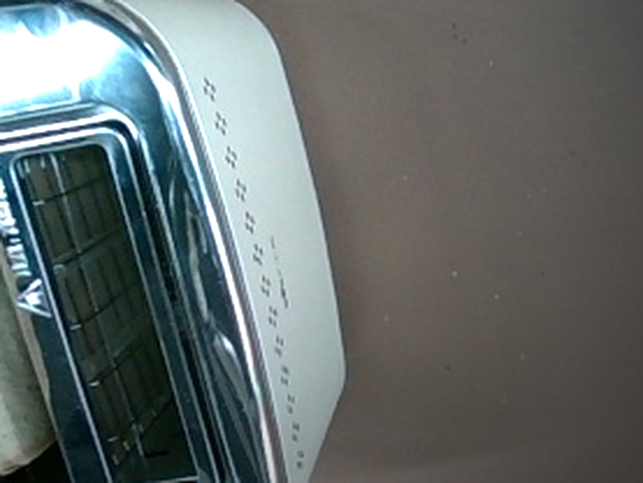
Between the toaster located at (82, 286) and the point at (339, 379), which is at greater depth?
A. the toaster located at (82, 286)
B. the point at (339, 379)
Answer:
B
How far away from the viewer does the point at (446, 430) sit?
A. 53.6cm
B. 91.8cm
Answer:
A
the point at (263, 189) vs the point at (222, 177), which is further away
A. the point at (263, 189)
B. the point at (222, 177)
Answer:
A
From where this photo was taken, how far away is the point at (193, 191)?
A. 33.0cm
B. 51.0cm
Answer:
A
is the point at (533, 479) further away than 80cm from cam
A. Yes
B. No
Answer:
B
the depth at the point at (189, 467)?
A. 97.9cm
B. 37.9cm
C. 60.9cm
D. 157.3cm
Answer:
B
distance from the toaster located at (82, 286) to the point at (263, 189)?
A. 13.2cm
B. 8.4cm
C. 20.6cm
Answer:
B
